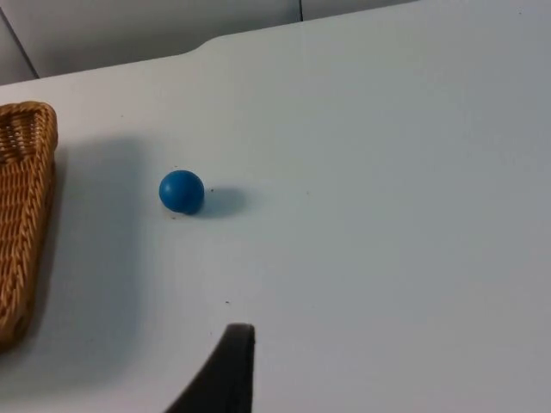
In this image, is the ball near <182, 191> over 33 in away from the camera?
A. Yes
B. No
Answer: B. No
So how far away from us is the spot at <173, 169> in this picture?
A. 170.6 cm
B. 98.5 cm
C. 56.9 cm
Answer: C. 56.9 cm
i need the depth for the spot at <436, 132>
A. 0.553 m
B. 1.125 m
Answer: A. 0.553 m
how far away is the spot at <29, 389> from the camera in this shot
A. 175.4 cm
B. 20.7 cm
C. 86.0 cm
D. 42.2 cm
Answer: D. 42.2 cm
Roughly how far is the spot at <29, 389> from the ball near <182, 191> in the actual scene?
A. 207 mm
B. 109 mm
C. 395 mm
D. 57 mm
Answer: A. 207 mm
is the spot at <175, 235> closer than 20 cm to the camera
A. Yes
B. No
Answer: B. No
